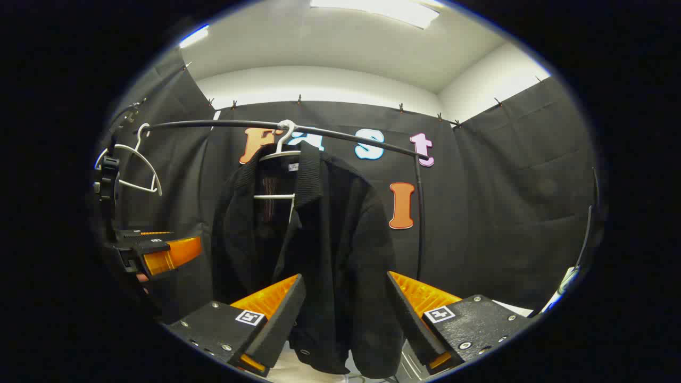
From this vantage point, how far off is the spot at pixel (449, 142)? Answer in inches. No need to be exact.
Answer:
It's 44 in away.
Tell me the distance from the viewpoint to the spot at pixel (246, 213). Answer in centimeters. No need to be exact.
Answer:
Depth: 27 cm.
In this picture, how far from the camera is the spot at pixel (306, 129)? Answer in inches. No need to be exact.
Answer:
About 14 in from the camera.
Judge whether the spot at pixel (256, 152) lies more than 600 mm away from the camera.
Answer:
Nope.
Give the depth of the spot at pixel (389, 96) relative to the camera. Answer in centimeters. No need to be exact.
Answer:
Maybe 173 cm.
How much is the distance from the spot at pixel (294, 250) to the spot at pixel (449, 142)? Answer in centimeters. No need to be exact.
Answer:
143 cm or so.
